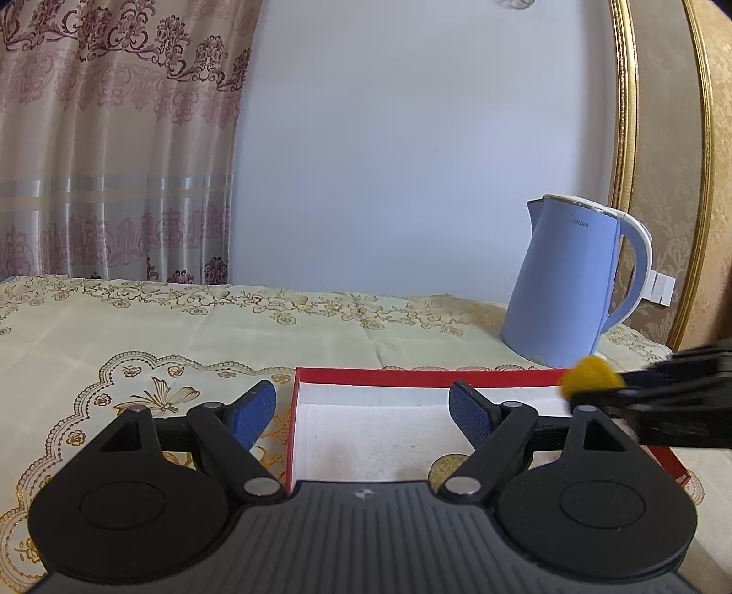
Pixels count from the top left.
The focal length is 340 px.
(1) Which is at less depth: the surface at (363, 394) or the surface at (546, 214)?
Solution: the surface at (363, 394)
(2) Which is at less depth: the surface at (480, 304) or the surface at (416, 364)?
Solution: the surface at (416, 364)
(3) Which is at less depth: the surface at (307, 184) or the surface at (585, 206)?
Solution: the surface at (585, 206)
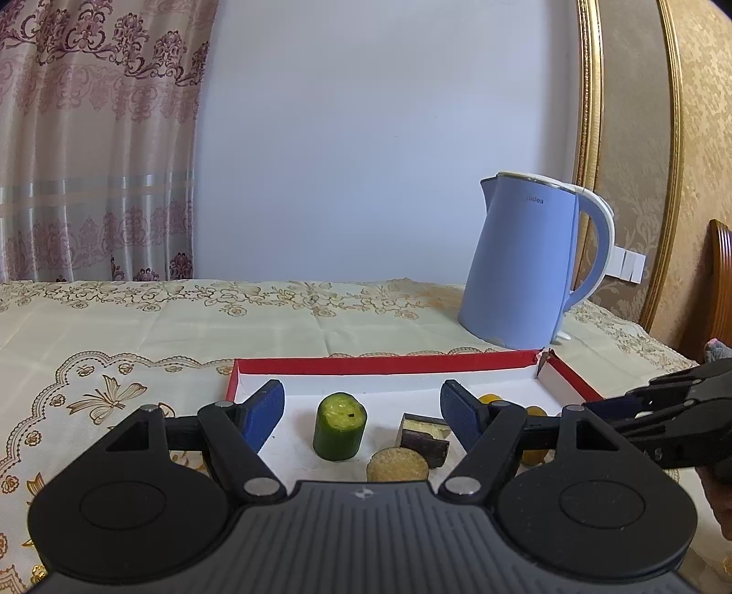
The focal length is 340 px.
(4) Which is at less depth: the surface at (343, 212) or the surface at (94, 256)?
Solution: the surface at (94, 256)
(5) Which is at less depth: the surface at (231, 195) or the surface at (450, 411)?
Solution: the surface at (450, 411)
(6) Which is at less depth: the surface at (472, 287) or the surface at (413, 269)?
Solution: the surface at (472, 287)
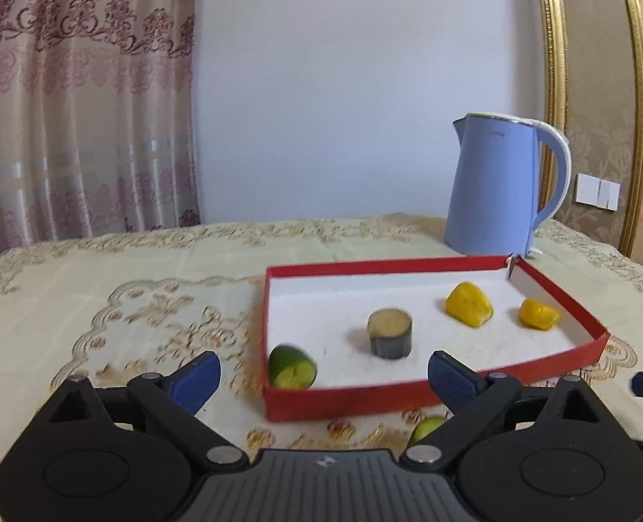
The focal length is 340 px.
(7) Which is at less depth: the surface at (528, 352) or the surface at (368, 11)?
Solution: the surface at (528, 352)
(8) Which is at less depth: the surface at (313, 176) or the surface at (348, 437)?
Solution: the surface at (348, 437)
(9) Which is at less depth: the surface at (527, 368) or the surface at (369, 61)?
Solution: the surface at (527, 368)
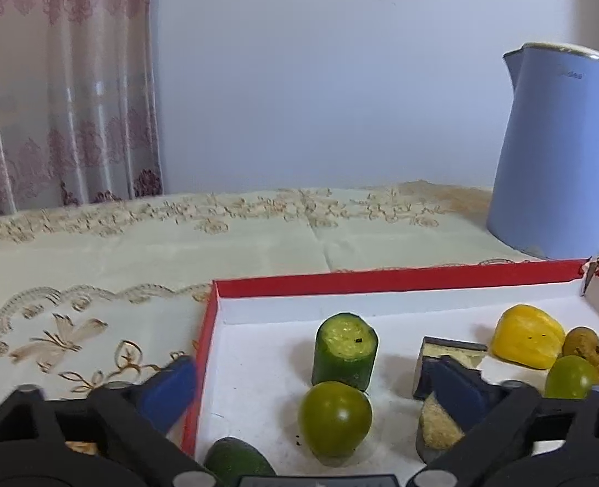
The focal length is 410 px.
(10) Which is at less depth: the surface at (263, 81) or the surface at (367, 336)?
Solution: the surface at (367, 336)
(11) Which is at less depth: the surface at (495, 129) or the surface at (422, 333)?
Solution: the surface at (422, 333)
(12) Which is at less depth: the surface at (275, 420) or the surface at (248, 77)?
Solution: the surface at (275, 420)
